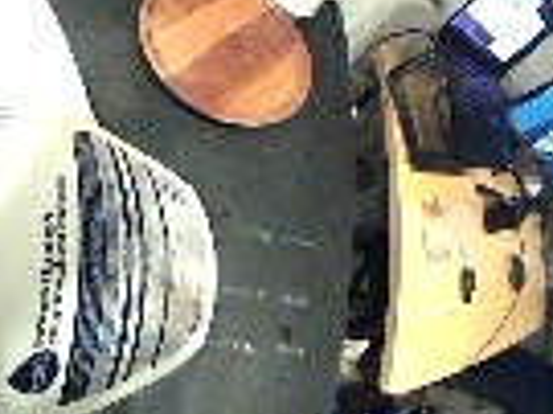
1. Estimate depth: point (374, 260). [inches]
Looks like 44 in.
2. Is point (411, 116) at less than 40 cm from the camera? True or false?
False.
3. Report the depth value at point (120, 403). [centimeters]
The depth is 27 cm.
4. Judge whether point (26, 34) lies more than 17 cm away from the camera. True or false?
True.
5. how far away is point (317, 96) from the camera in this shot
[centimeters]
Its depth is about 49 cm.
